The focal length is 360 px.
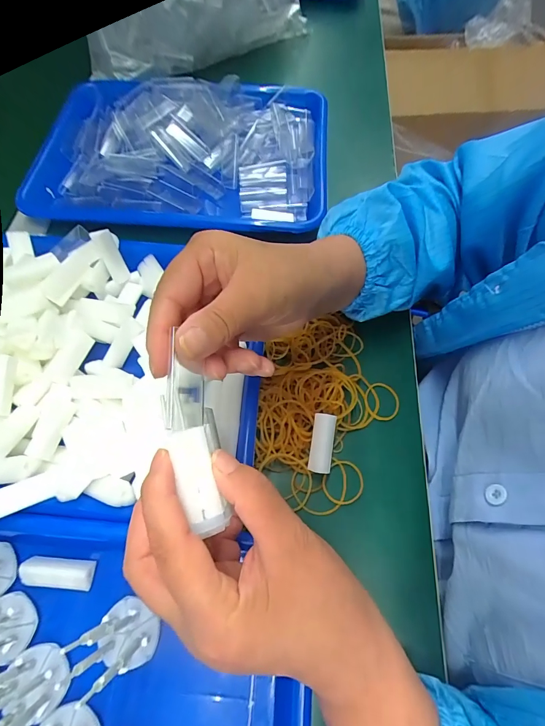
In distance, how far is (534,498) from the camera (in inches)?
7.85

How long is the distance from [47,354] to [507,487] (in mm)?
341

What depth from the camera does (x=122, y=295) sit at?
0.35m

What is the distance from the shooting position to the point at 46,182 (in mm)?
416

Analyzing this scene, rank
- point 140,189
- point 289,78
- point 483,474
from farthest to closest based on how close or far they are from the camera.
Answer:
point 289,78
point 140,189
point 483,474

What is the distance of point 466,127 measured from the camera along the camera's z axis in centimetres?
86.4

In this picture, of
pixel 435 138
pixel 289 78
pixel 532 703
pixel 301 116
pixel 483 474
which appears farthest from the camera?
pixel 435 138

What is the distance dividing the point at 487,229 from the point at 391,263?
0.253ft

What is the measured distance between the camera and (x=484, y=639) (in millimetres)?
207

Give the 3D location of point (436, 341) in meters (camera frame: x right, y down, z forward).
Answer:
(0.144, -0.019, 0.317)

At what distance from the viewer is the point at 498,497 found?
0.22m

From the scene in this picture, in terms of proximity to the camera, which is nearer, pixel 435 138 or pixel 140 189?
pixel 140 189

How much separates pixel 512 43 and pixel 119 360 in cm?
130.2

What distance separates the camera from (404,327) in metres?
0.34

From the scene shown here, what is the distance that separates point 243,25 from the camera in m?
0.52

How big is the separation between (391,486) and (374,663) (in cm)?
14.4

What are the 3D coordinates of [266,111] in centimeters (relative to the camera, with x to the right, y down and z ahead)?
(-0.7, -31.3, 45.0)

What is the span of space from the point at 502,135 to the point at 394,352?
0.635 ft

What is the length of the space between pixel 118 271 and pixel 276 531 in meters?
0.28

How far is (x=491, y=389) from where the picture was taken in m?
0.24

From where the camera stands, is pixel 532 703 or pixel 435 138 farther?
pixel 435 138

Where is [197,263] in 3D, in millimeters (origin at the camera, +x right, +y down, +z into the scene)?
(-41, -55, 200)
